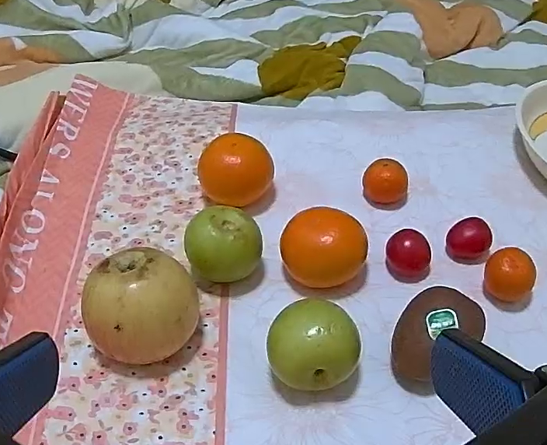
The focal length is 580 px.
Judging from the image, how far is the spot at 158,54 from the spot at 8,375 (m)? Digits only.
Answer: 0.962
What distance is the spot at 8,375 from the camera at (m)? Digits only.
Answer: 0.115
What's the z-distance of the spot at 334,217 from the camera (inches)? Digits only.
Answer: 15.2
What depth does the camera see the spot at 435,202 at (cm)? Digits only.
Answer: 46.1
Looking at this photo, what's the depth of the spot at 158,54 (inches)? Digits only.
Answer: 39.5
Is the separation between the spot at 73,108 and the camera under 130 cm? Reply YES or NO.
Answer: YES
